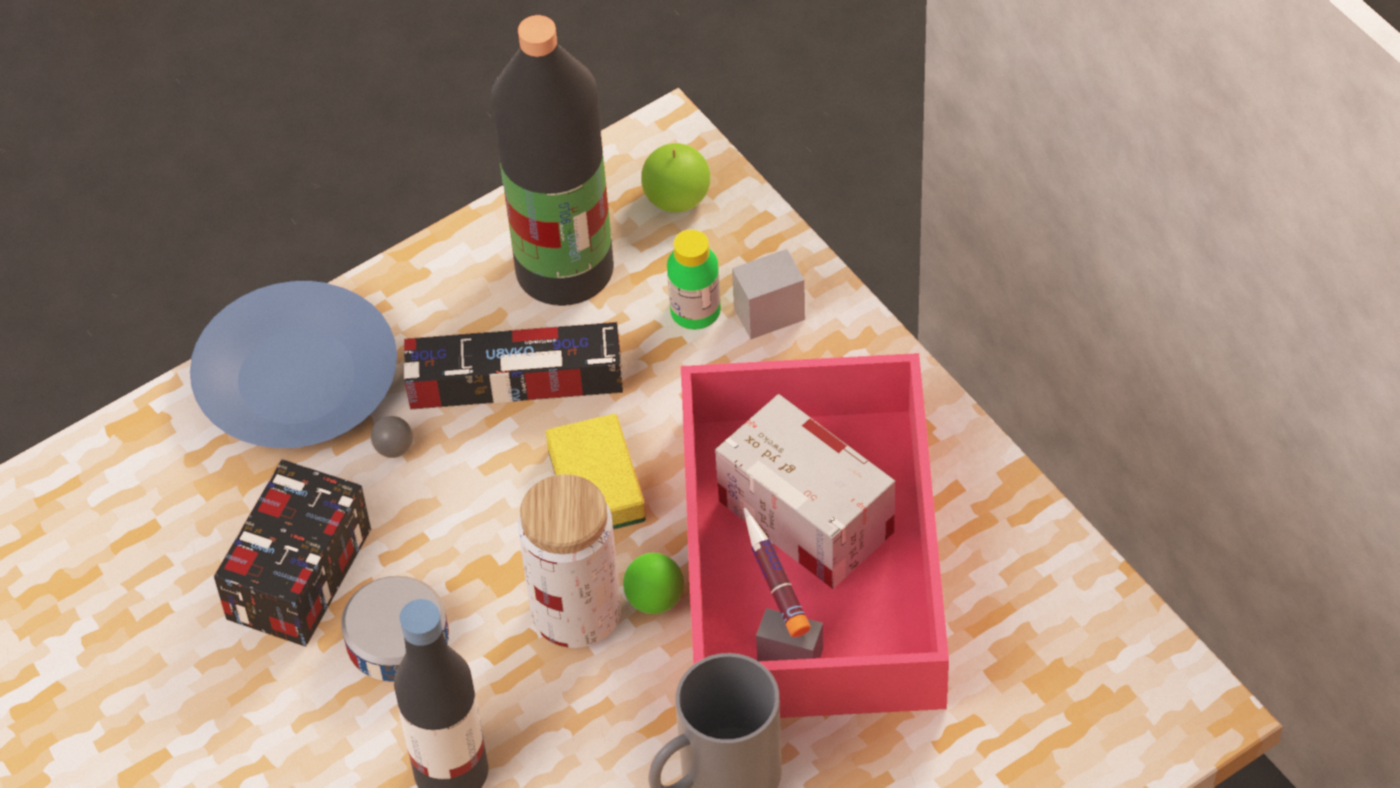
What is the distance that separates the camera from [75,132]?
3.966 meters

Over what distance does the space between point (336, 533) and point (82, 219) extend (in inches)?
52.56

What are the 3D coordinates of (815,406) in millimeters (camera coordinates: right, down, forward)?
(98, 11, 2778)

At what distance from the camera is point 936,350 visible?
3.604m

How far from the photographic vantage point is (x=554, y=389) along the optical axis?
9.200 feet

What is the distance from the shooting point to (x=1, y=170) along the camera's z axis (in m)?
3.935

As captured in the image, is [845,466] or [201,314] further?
[201,314]

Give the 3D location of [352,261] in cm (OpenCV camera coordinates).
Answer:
(-40.7, -15.5, 383.3)

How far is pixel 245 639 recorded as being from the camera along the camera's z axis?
2.685 m

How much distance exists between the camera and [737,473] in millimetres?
2679

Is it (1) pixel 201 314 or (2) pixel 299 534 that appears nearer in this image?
(2) pixel 299 534

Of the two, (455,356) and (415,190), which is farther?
(415,190)

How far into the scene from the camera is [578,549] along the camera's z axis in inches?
100.45

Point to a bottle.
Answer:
[438, 705]

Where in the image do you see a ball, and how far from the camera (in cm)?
(391, 436), 275.8 cm

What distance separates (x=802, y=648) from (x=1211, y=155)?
60.6 centimetres

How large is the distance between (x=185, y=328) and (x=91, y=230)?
0.195m

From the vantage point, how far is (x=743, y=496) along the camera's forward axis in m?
2.699

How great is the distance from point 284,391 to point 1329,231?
2.958ft
